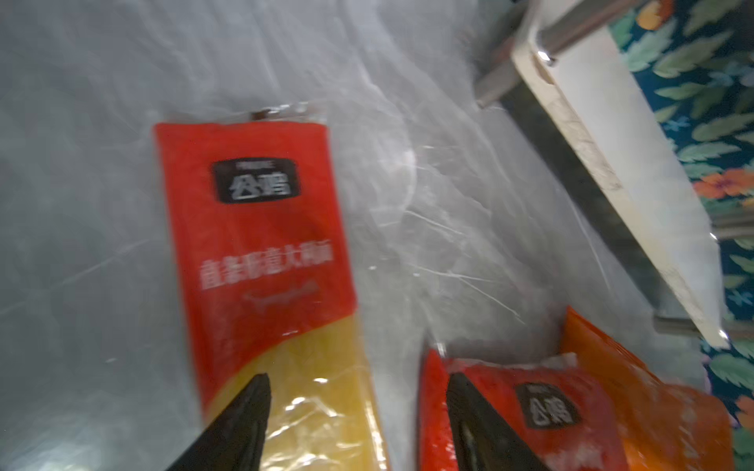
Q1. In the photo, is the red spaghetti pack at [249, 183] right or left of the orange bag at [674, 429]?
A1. left

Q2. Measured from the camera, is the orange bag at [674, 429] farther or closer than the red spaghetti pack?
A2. farther

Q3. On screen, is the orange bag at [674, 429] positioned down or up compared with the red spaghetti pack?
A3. down

